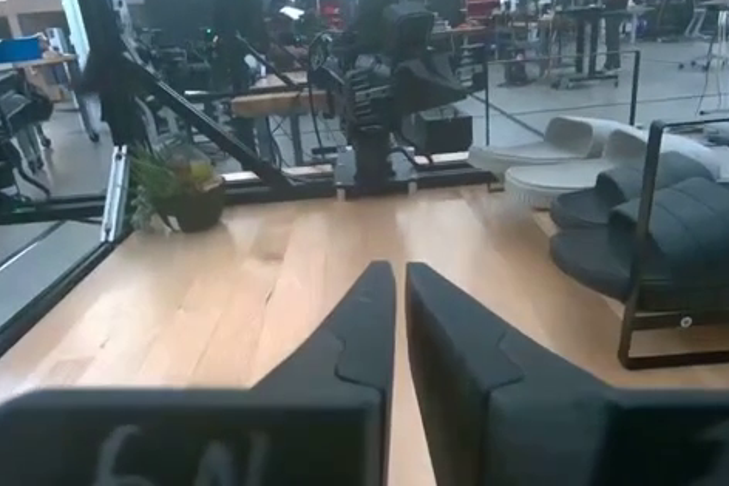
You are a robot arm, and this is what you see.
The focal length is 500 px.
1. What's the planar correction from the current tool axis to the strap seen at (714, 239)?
22 centimetres to the right, 8 centimetres down
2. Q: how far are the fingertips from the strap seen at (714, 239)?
approximately 31 centimetres
